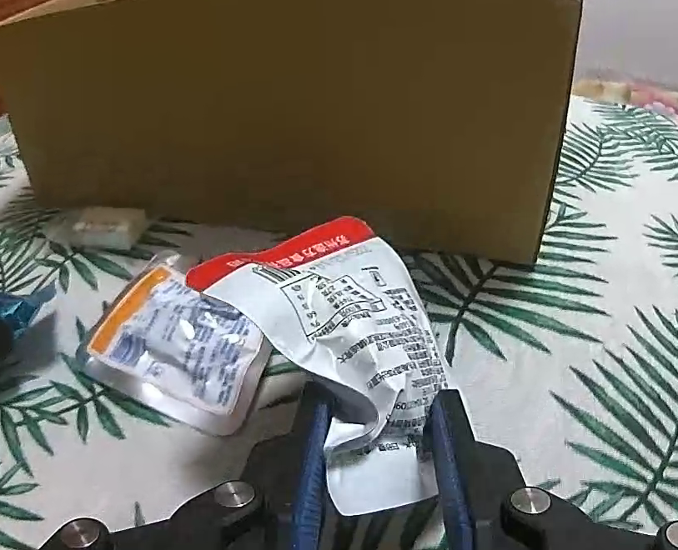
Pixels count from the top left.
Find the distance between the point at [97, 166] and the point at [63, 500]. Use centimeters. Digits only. 18.3
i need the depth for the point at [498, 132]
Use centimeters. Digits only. 18.9
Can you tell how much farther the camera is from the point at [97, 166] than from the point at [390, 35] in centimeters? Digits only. 8.7
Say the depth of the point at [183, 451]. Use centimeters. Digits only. 16.3
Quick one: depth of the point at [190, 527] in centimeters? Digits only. 7.0
